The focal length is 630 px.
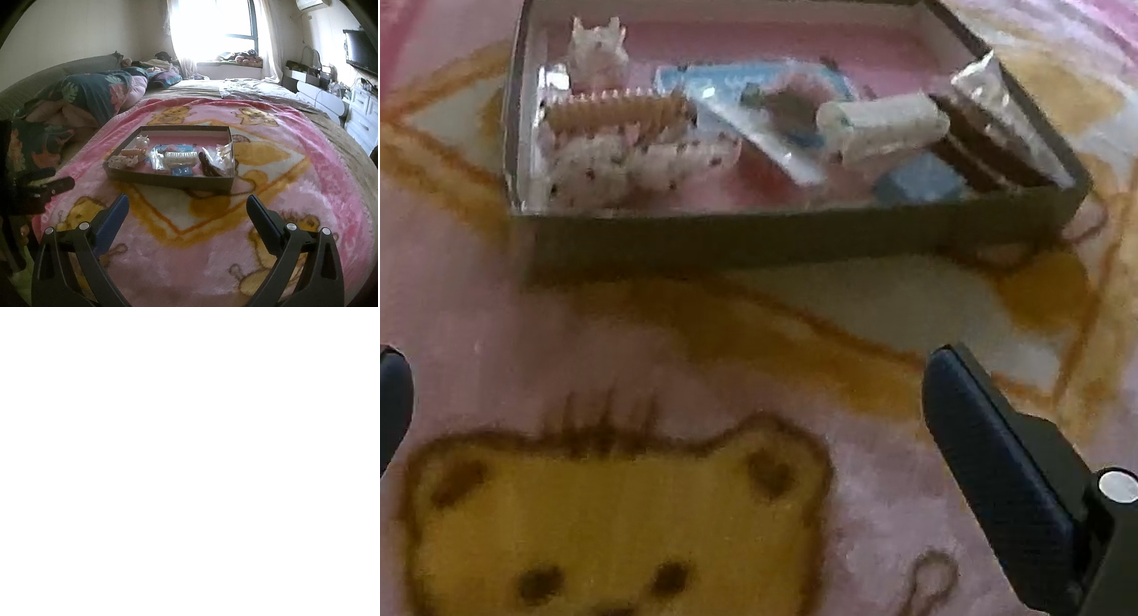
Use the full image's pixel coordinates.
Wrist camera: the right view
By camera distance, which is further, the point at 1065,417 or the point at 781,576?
the point at 1065,417

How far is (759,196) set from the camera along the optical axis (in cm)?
30.3

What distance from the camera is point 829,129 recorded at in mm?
306

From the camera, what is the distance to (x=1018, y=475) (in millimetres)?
86

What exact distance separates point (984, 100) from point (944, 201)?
0.129m

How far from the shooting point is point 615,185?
0.244m

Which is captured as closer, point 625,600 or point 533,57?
point 625,600

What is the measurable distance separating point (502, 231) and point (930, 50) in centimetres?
34.0

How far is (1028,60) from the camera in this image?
0.468m

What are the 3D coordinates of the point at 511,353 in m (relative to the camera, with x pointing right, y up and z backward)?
(-0.096, -0.020, -0.233)

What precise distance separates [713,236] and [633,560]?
0.130 meters

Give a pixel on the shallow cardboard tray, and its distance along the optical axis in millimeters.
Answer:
[797, 234], 268 millimeters

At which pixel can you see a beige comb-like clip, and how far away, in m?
[620, 113], 0.283 m

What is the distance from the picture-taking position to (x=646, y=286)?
0.869ft

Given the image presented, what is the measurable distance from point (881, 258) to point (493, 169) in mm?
199

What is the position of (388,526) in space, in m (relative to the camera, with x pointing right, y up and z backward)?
(-0.121, -0.082, -0.180)

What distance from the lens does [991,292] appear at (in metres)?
0.301

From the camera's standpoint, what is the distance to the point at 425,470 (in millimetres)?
196

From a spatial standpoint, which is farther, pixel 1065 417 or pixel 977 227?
pixel 977 227
